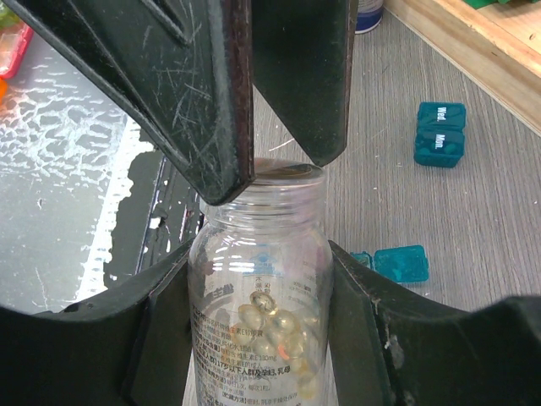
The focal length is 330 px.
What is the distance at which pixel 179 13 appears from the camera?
6.8 centimetres

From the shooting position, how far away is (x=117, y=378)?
66mm

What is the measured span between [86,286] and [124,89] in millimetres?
336

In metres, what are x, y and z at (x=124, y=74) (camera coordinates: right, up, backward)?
(-0.035, 0.032, -0.081)

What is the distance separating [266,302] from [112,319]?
0.153 feet

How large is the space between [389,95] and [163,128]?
1.073 ft

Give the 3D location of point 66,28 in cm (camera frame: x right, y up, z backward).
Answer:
(-4.7, 4.2, -7.8)

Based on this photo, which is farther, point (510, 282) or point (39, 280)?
point (39, 280)

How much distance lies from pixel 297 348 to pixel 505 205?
27.0 cm

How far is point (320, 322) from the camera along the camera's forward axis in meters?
0.109

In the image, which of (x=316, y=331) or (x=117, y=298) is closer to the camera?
(x=117, y=298)

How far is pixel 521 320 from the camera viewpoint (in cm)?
3.6

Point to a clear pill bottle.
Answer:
(260,314)

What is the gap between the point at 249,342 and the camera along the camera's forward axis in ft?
0.326

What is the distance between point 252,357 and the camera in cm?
10.0

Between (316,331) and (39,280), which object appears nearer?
(316,331)

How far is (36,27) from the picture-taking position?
0.074m

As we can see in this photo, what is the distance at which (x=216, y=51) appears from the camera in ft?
0.217
